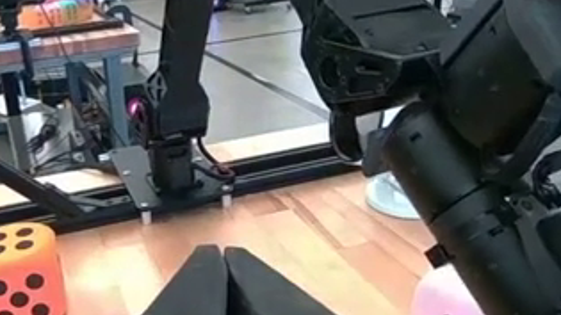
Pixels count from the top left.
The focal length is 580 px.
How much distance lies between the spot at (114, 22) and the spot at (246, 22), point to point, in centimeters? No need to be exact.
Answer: 400 centimeters.
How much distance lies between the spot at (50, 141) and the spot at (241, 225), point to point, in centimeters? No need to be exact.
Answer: 245 centimeters.
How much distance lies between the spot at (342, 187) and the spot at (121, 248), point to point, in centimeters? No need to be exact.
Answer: 30 centimeters.
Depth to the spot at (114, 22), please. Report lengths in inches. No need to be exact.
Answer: 78 inches.
